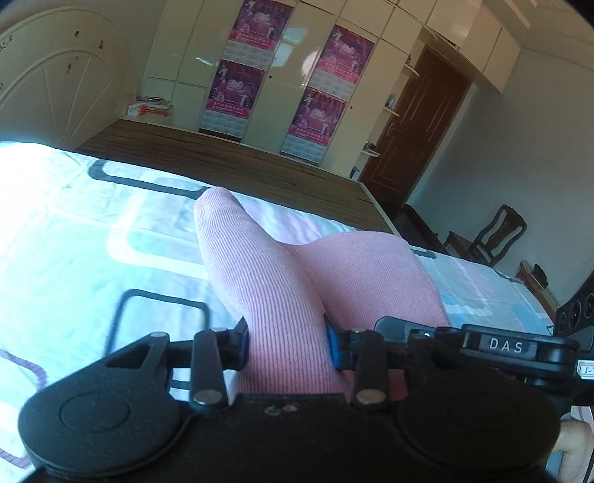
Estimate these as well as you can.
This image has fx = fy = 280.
The camera sees the point at (x=170, y=330) at a depth of 0.3 metres.
The distance from the camera to the point at (x=146, y=145) is 1.4 metres.
The point at (x=315, y=133) sits 2.3 metres from the camera.
Seen from the camera, the point at (x=253, y=131) lies at a depth of 2.2 metres.
Between the point at (x=85, y=425) and the point at (x=451, y=172), the distance is 3.7 metres.
